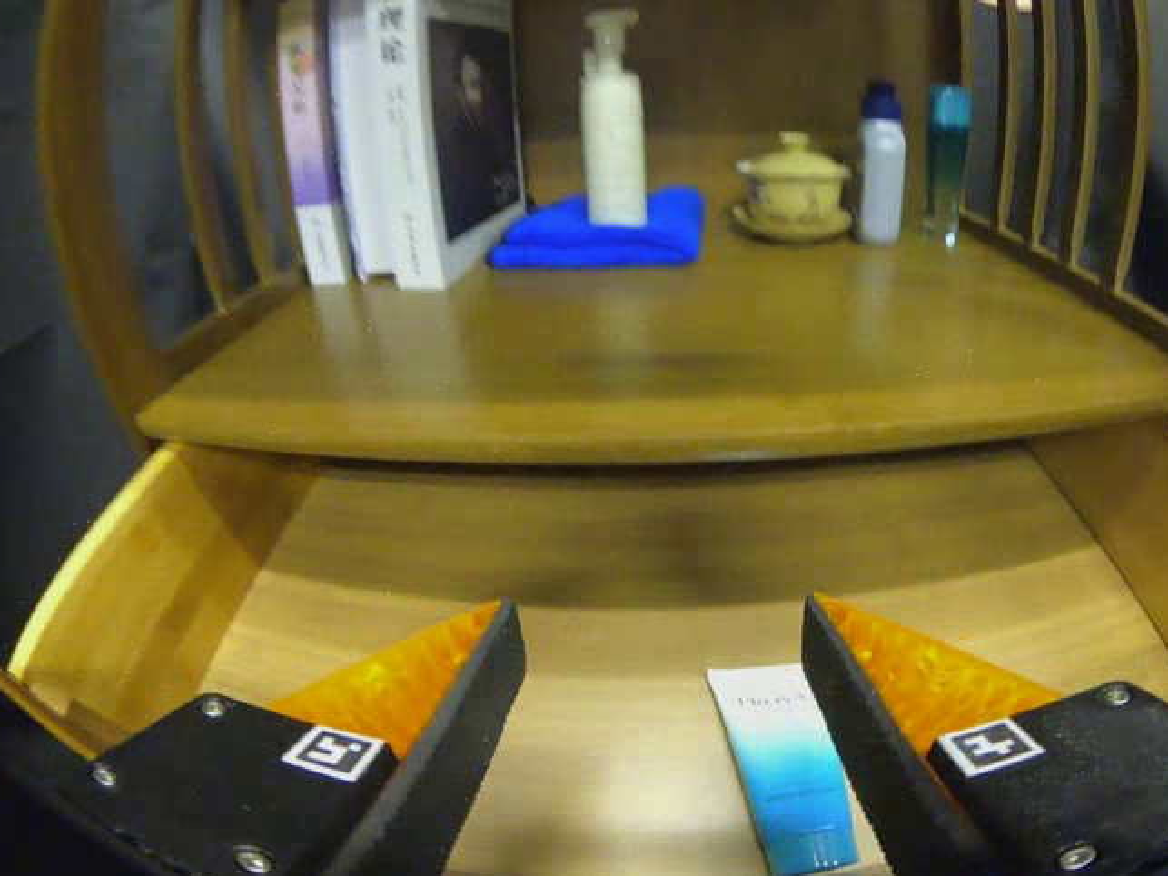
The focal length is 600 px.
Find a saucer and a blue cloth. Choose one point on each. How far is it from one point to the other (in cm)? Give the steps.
Saucer: at (756, 228), depth ≈ 40.8 cm
Blue cloth: at (554, 237), depth ≈ 37.5 cm
Offset in the image plane ≈ 13.8 cm
Depth offset = 40.8 − 37.5 = 3.3 cm
Total distance = √(offset in the image plane² + depth offset²) = √(13.8² + 3.3²) = 14.2 cm
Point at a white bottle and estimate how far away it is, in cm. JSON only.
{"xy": [611, 86], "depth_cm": 36.3}
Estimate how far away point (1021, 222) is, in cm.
38.8
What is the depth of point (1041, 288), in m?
0.323
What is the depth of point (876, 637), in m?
0.115
